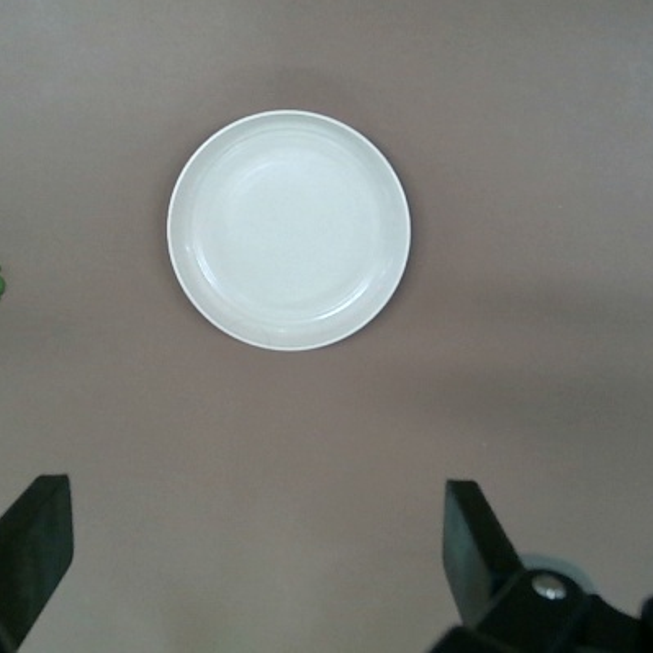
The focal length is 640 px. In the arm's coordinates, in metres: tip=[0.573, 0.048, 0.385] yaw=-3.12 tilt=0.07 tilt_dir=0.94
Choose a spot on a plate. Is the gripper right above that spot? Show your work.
Plate: pixel (288, 223)
Where the gripper would land: (307, 255)
Offset right in the image ≈ -0.015 m
Offset up in the image ≈ 0.027 m
Image right, in the arm's axes = (cos(yaw), sin(yaw)) = (cos(-3.12), sin(-3.12)) = (-1.000, -0.022)
Image up, in the arm's axes = (-sin(yaw), cos(yaw)) = (0.022, -1.000)
Move = offset right * image right + offset up * image up = -0.015 * (-1.000, -0.022) + 0.027 * (0.022, -1.000) = (0.016, -0.027) m
New position = tip + move = (0.573, 0.048) + (0.016, -0.027) = (0.589, 0.021) m
Length of the move = sqrt(0.016^2 + (-0.027)^2) = 0.031 m
Lined up (within 0.02 m)? 0.031 >= 0.02, so no
